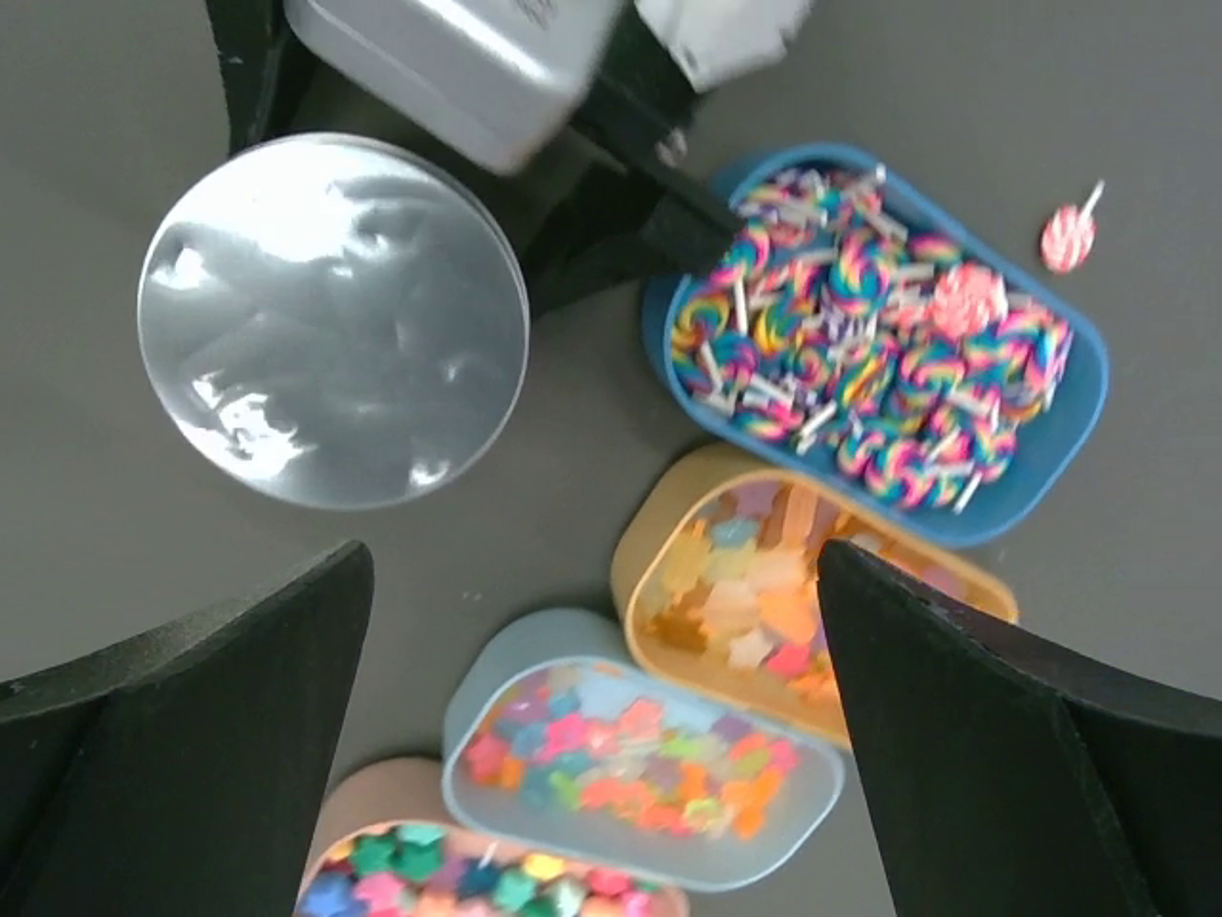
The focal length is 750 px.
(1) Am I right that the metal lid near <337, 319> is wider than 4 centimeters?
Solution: yep
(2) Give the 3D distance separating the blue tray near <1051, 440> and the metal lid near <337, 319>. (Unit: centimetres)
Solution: 28.8
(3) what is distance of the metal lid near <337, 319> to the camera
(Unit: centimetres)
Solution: 16.8
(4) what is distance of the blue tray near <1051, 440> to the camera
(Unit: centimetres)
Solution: 31.4
